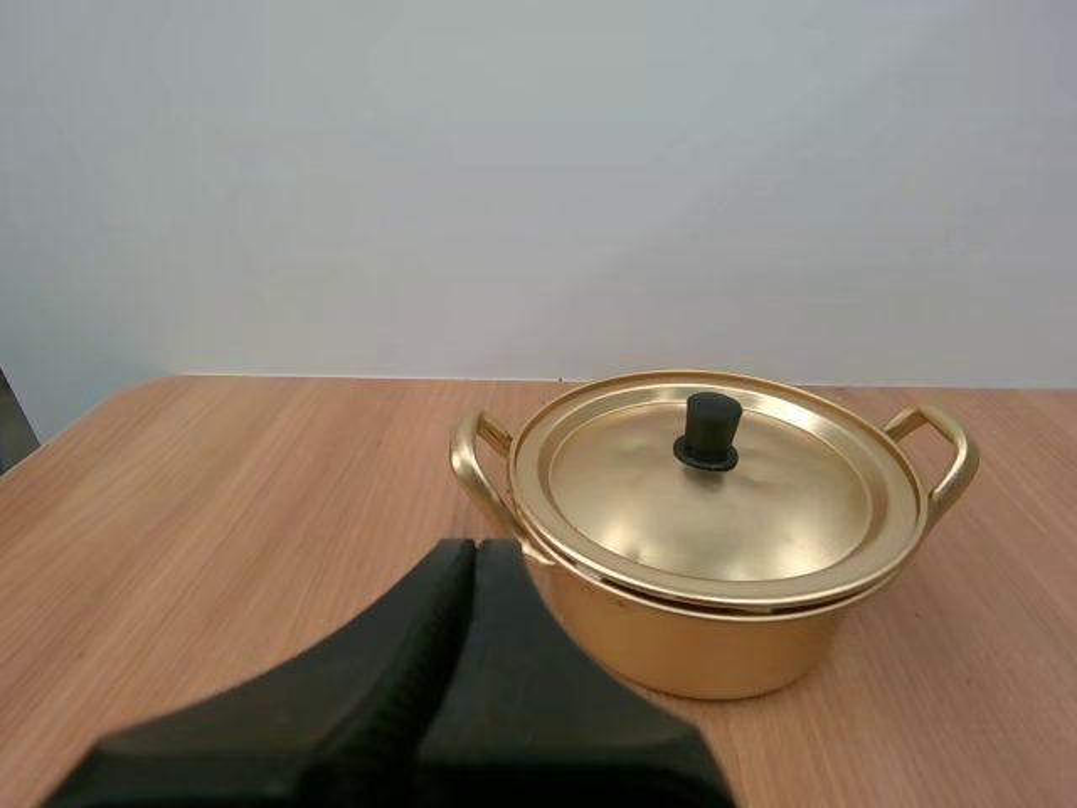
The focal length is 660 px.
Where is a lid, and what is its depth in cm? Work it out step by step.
Location: (749, 495)
Endpoints: (511, 469), (925, 509)
Span in the image = √((925 - 511)² + (509 - 469)²) = 416 px
True span ≈ 16.1 cm
Distance from the camera = focal length · true span / span in the image = 660 · 16.1 / 416 = 25.5 cm
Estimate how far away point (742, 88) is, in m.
0.399
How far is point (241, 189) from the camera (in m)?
0.443
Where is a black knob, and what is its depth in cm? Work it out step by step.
Location: (712, 416)
Endpoints: (704, 468), (710, 393)
Span in the image = √((710 - 704)² + (468 - 393)²) = 75 px
True span ≈ 3.1 cm
Distance from the camera = focal length · true span / span in the image = 660 · 3.1 / 75 = 27.3 cm
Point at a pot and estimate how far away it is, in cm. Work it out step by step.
Location: (704, 517)
Endpoints: (472, 495), (900, 567)
Span in the image = √((900 - 472)² + (567 - 495)²) = 434 px
True span ≈ 15.4 cm
Distance from the camera = focal length · true span / span in the image = 660 · 15.4 / 434 = 23.4 cm
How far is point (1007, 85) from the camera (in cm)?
39.2
